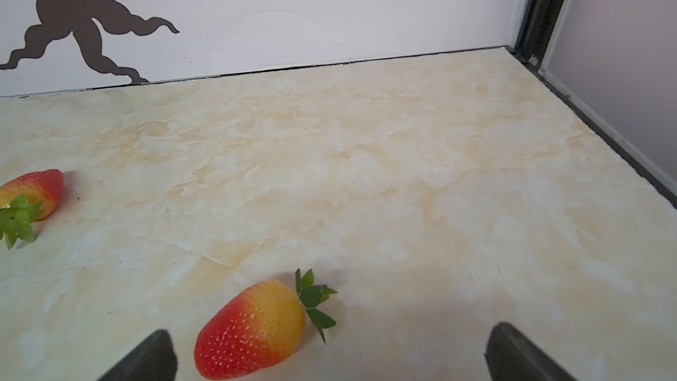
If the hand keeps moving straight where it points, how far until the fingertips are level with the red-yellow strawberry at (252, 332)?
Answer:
Approx. 4.7 cm.
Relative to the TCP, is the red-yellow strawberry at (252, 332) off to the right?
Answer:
No.
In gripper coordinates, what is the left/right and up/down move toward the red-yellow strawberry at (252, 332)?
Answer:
3.8 cm to the left, then 5.9 cm down.
